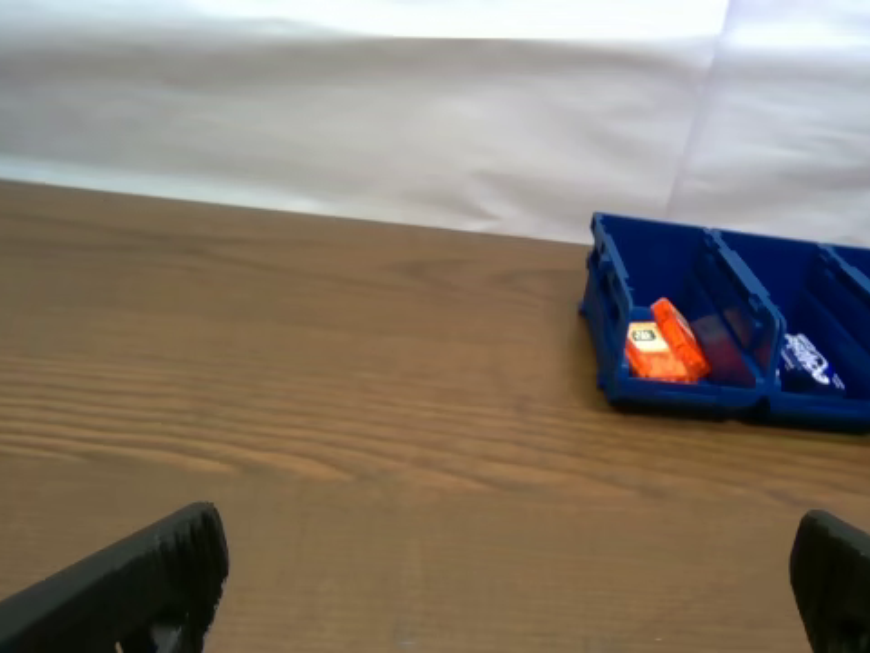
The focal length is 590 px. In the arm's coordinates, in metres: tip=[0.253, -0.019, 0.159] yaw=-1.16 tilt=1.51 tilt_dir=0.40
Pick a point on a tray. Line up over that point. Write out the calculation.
Tray: at (836, 345)
Where the gripper would land: below the image
Offset right in the image: about 0.257 m
Offset up in the image: about 0.329 m
Image right, in the arm's axes = (cos(yaw), sin(yaw)) = (cos(-1.16), sin(-1.16)) = (0.399, -0.917)
Image up, in the arm's axes = (-sin(yaw), cos(yaw)) = (0.917, 0.399)
Move = offset right * image right + offset up * image up = 0.257 * (0.399, -0.917) + 0.329 * (0.917, 0.399) = (0.404, -0.104) m
Target = tip + move = (0.253, -0.019) + (0.404, -0.104) = (0.657, -0.123) m
Length of the move = sqrt(0.404^2 + (-0.104)^2) = 0.417 m
Lined up already (within 0.02 m)? 0.417 >= 0.02, so no
